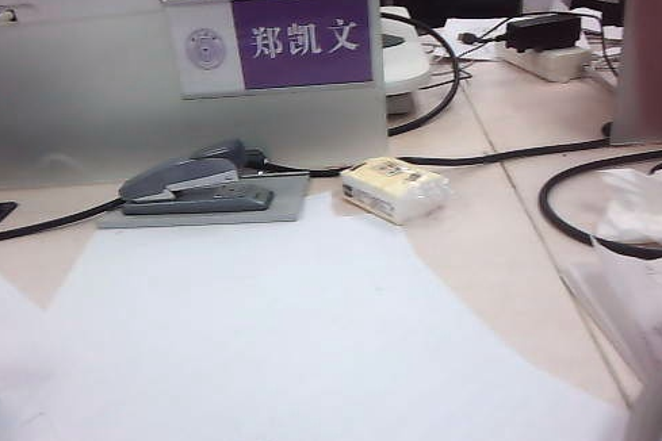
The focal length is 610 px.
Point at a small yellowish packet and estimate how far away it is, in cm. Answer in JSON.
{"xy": [394, 187], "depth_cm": 48.7}
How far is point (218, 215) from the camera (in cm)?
53.2
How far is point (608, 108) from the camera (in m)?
0.667
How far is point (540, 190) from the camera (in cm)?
51.9
